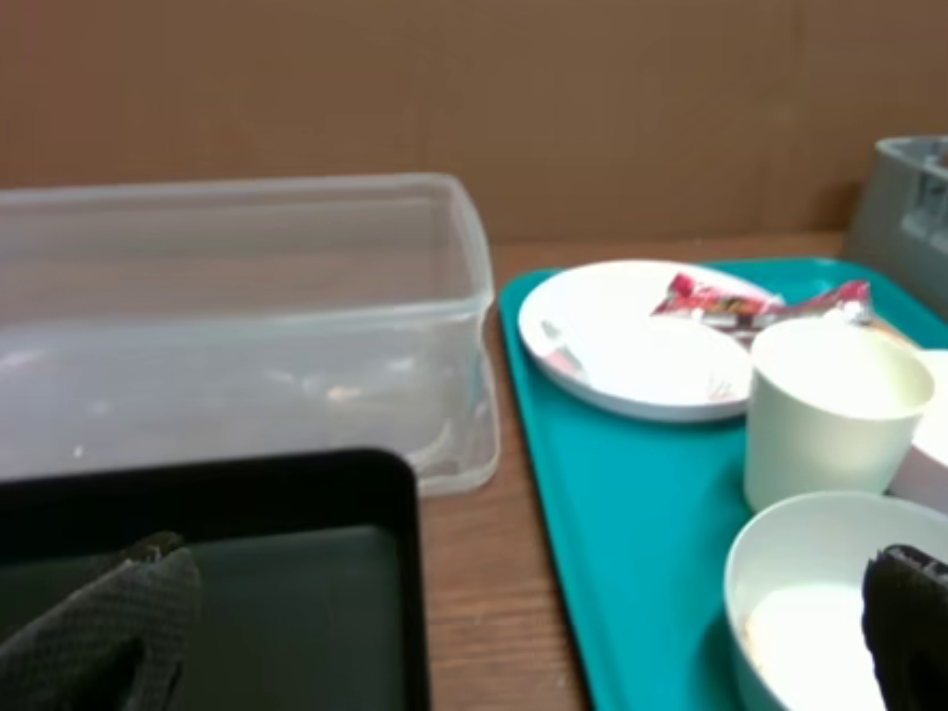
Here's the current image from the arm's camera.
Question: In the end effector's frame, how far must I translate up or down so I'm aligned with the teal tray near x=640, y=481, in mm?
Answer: For the arm to point straight at the teal tray near x=640, y=481, its up/down shift in the end effector's frame is 158 millimetres down.

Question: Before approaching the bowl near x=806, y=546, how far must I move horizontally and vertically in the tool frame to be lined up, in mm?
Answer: To center the bowl near x=806, y=546 on the tool axis, the gripper moves 114 millimetres to the right and 137 millimetres down.

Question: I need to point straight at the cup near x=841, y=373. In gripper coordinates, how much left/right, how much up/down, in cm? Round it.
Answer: The in-plane displacement from the gripper axis to the cup near x=841, y=373 amounts to 15 centimetres to the right and 9 centimetres down.

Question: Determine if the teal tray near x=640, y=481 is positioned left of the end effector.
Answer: No.

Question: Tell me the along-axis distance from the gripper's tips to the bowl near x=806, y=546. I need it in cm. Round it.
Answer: About 15 centimetres, forward only.

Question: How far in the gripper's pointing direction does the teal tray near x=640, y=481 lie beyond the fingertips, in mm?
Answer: The teal tray near x=640, y=481: 217 millimetres.

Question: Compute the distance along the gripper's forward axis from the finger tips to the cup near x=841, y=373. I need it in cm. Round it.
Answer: The cup near x=841, y=373 is 22 centimetres ahead.

